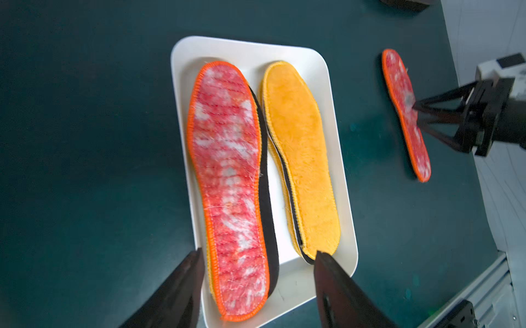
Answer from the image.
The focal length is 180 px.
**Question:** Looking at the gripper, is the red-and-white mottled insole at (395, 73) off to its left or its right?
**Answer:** right

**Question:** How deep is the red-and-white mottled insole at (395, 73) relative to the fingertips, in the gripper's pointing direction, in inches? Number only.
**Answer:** 11.8

